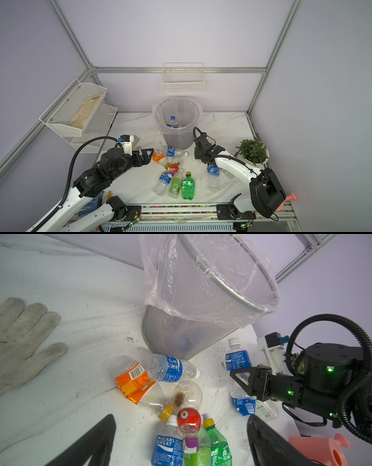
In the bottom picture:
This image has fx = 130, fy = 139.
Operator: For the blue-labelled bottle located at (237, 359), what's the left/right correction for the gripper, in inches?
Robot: 6.0 inches right
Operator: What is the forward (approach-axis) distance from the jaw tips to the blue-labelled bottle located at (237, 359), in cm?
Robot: 24.0 centimeters
